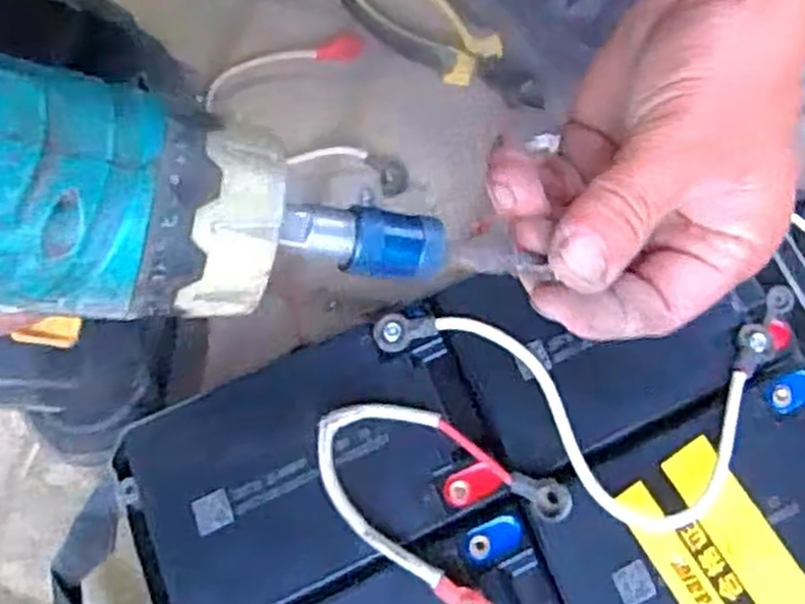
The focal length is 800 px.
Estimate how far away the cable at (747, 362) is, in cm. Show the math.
Endpoints: (372, 335), (789, 337)
True size ~ 18.6 cm
Size in the image = sqrt((789 - 372)**2 + (337 - 335)**2) = 417 px
Distance from the camera = focal length * true size / size in the image = 800 * 18.6 / 417 = 35.7 cm
